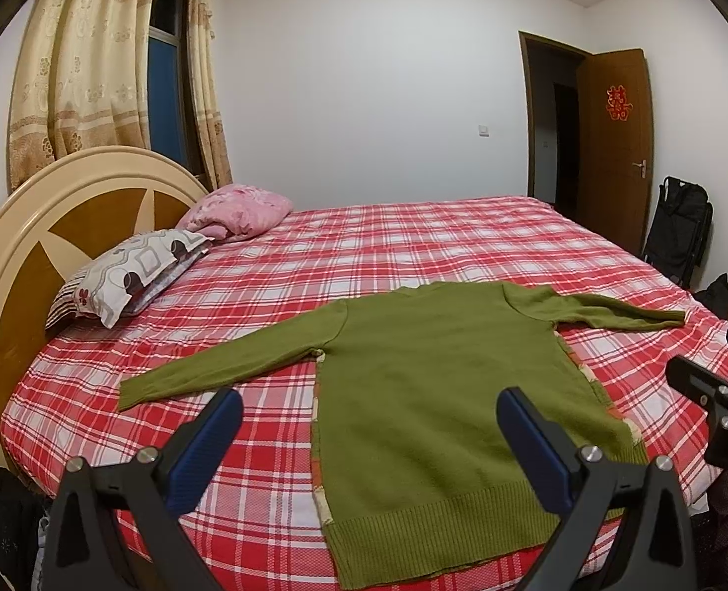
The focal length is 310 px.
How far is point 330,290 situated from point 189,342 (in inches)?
12.43

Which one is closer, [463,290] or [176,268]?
[463,290]

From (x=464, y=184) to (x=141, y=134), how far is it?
2.168 meters

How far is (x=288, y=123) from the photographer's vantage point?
184.4cm

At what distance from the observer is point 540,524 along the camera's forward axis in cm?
19.4

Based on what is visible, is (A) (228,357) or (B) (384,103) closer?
(A) (228,357)

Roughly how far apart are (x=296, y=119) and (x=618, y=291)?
2.086m

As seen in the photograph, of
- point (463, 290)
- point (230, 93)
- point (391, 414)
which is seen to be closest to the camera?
point (391, 414)

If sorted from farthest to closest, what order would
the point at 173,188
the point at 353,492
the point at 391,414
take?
the point at 173,188 > the point at 391,414 > the point at 353,492

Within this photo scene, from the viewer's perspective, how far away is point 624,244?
6.189 feet

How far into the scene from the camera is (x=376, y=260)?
2.575 ft

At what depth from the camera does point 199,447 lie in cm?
7.4

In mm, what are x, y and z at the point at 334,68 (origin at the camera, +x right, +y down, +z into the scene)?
(-212, -1604, 1695)

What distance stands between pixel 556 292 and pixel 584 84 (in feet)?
9.555

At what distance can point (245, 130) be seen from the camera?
1.814 meters

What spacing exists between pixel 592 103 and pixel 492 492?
10.599 feet

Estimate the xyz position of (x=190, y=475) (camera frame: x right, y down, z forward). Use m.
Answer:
(-0.050, 0.052, 0.065)

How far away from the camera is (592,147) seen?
2032 mm

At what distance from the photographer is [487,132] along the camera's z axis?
200.5 cm

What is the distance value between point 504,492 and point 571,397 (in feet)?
0.541

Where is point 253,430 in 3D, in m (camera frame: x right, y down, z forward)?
(-0.137, 0.165, 0.329)

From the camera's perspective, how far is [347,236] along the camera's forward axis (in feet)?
3.265

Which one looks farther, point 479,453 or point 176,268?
point 176,268
